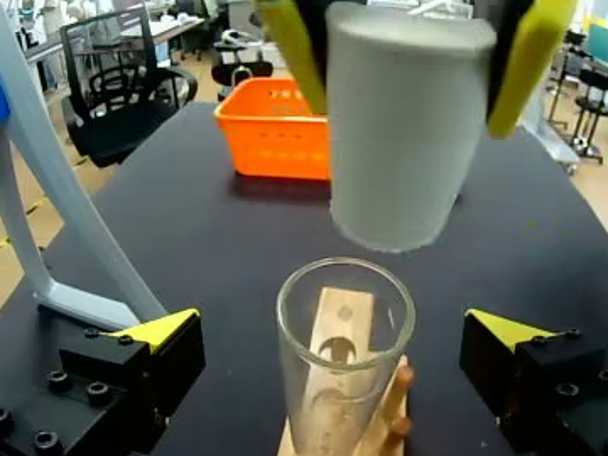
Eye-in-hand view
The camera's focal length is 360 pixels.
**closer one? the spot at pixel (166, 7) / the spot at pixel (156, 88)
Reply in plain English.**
Should be the spot at pixel (156, 88).

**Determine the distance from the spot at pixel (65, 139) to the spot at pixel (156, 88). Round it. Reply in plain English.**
Looks like 1.5 m.

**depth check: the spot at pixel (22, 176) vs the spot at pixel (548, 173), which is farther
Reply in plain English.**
The spot at pixel (22, 176) sits farther back.

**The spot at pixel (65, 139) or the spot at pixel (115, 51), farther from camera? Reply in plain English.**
The more distant is the spot at pixel (65, 139).

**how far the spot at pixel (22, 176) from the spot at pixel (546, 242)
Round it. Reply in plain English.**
Estimated: 2.8 m.

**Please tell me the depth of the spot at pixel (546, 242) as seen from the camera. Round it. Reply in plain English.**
Close to 0.3 m.

